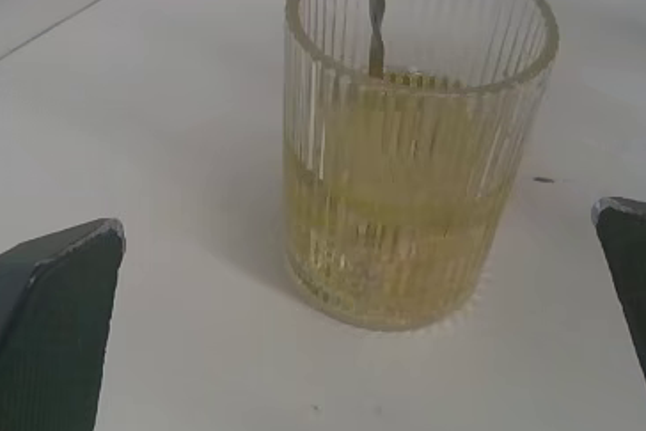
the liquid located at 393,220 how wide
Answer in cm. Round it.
6 centimeters
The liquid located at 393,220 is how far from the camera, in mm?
182 millimeters
